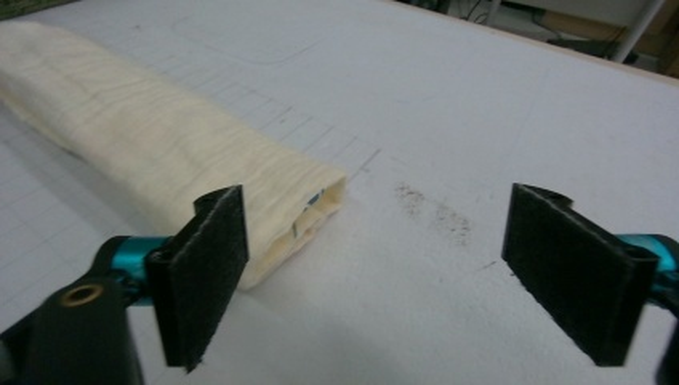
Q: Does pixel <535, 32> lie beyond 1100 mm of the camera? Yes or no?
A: yes
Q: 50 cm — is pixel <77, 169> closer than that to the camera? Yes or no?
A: yes
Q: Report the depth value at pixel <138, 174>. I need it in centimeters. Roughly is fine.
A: around 17 cm
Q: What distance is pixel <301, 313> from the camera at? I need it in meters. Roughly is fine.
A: around 0.15 m
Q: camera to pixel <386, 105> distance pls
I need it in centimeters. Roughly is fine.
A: around 28 cm
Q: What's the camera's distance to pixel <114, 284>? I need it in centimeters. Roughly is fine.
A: around 6 cm
